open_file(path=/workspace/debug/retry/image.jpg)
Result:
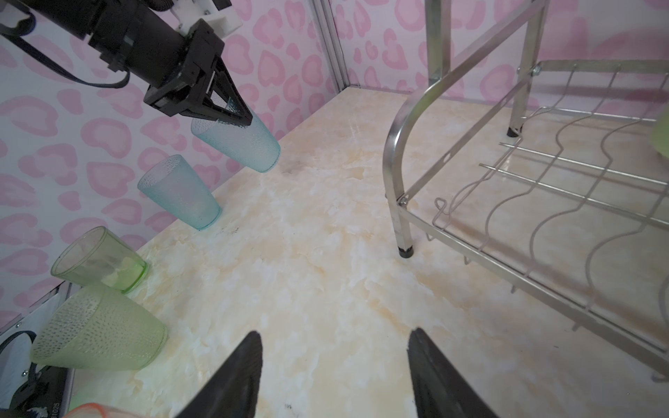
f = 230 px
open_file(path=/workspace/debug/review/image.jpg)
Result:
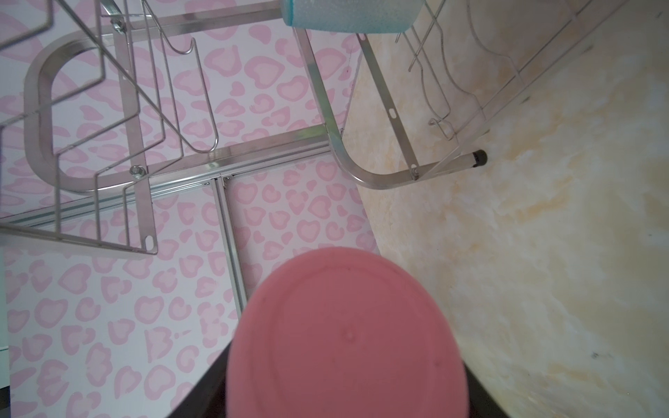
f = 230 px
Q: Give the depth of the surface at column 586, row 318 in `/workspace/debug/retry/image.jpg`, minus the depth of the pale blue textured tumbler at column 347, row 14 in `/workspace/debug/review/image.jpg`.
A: -7.7 centimeters
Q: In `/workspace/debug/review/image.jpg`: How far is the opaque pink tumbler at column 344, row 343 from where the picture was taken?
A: 6.0 centimeters
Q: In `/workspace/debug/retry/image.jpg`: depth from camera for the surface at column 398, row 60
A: 50.7 centimeters
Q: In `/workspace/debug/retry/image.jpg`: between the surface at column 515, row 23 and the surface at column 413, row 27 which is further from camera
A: the surface at column 413, row 27
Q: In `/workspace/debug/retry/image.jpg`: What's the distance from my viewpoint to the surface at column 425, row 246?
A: 26.7 centimeters
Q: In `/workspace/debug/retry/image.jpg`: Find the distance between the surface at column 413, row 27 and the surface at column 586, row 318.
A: 49.3 centimeters
